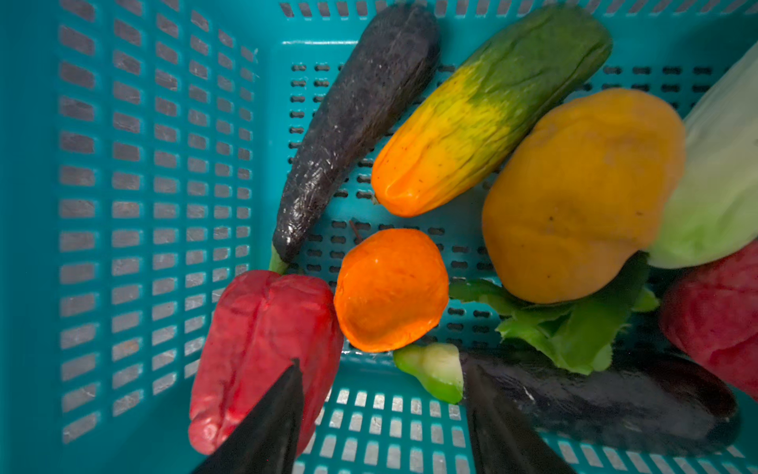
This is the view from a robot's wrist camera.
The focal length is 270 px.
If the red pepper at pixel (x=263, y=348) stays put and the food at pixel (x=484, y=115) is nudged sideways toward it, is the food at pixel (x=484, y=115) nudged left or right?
Left

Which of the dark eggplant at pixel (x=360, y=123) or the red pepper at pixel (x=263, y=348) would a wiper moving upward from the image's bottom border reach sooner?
The red pepper

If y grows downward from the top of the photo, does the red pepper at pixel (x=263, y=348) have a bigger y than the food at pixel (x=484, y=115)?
Yes

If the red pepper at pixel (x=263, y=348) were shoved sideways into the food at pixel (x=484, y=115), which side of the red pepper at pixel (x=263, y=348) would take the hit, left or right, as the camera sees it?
Right

